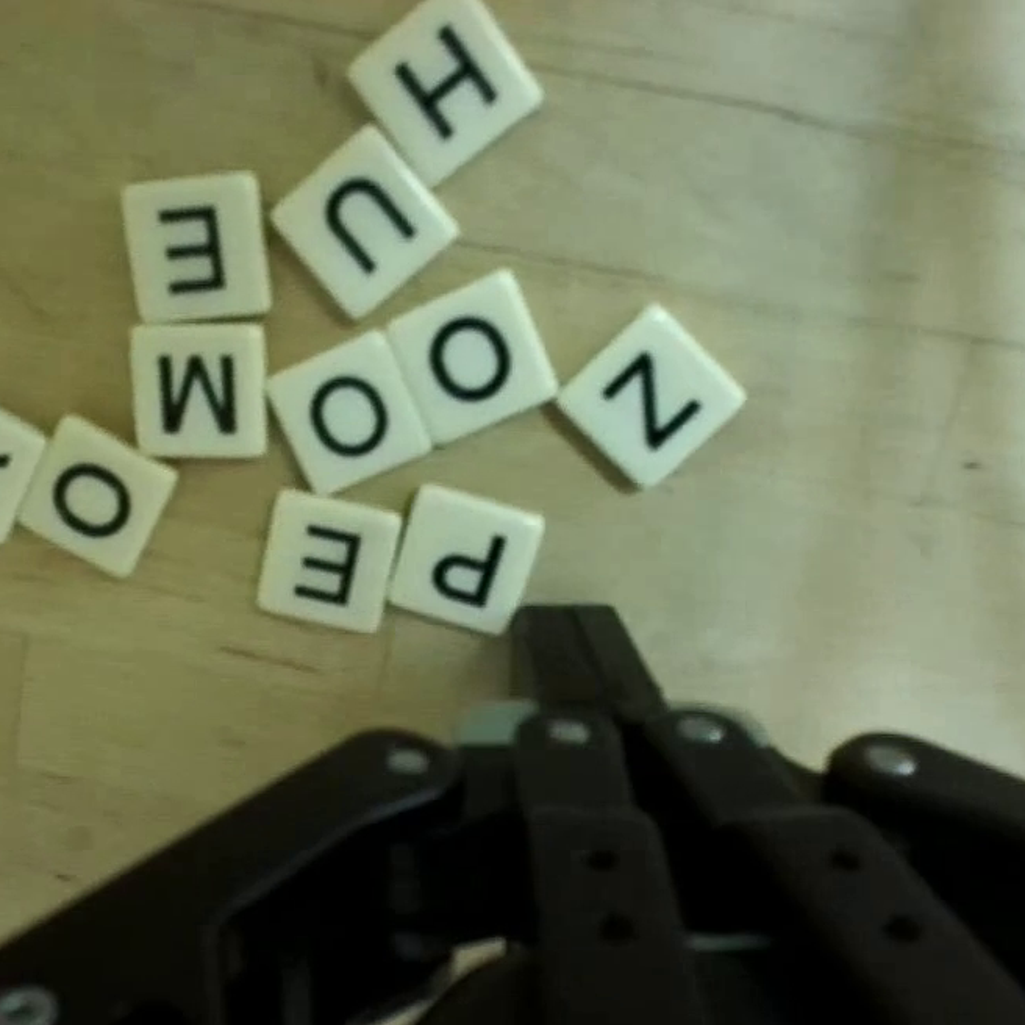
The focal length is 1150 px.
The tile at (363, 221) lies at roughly 15.3 cm from the camera.
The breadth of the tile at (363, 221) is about 1.9 cm.
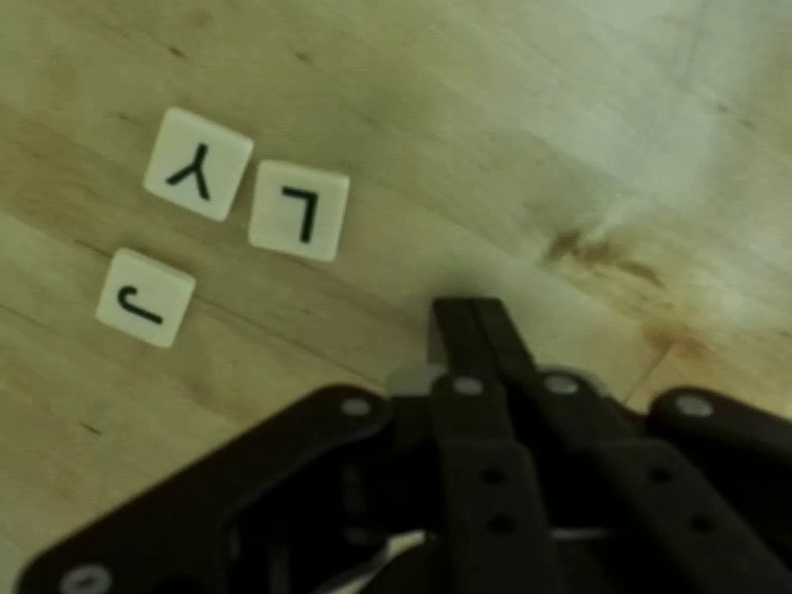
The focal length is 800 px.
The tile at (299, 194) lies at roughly 16.4 cm from the camera.
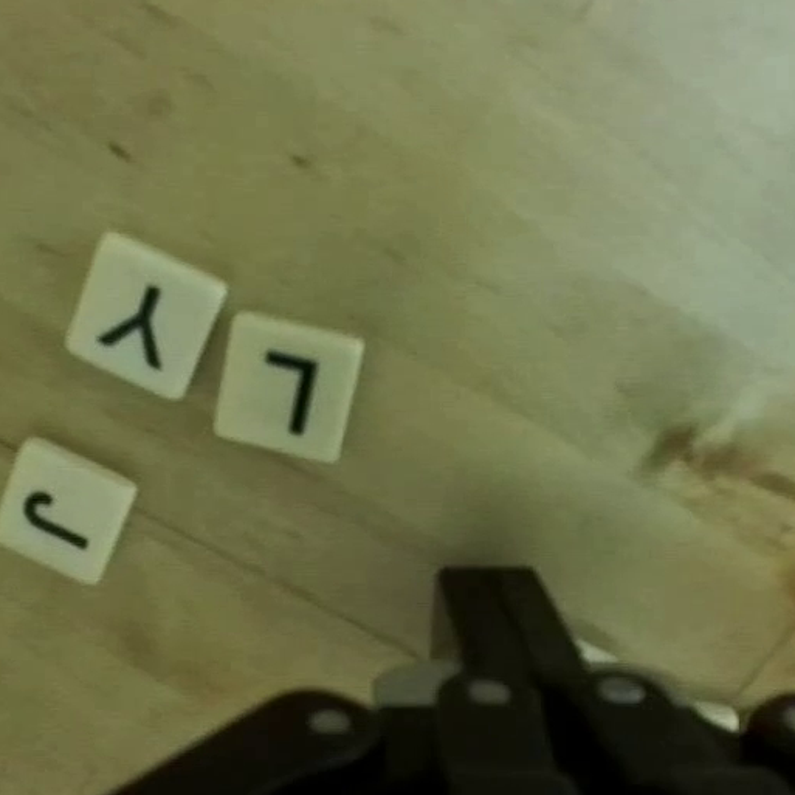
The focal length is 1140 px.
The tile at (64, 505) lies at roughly 17.5 cm from the camera.
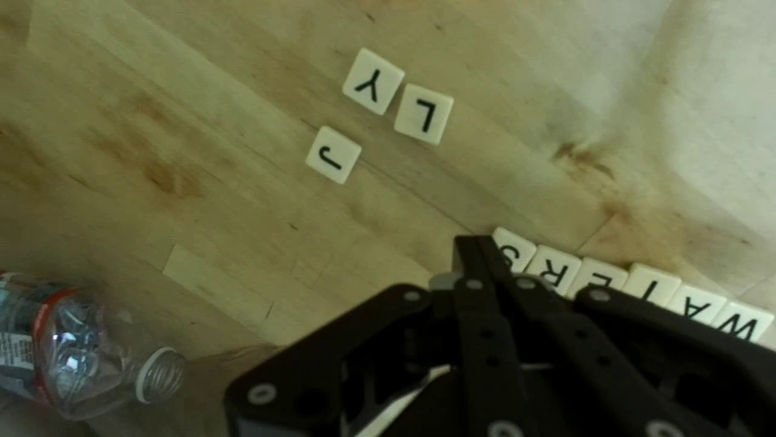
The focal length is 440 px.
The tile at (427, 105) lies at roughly 16.8 cm from the camera.
